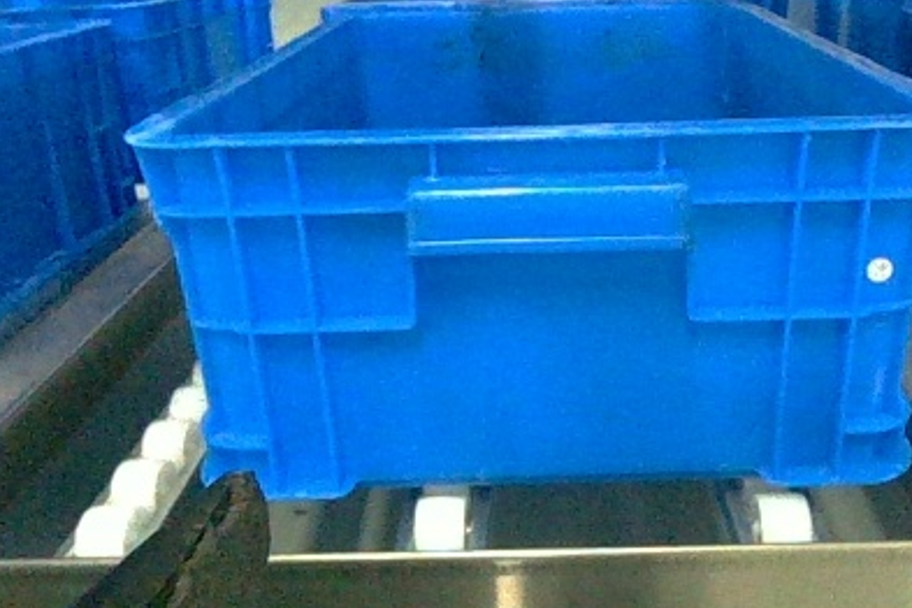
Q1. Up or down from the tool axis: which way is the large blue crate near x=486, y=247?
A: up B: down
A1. B

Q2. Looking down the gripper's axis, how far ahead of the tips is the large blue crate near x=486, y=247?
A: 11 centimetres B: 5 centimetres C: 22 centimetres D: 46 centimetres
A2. C

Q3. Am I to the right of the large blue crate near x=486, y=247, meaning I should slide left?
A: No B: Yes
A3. B

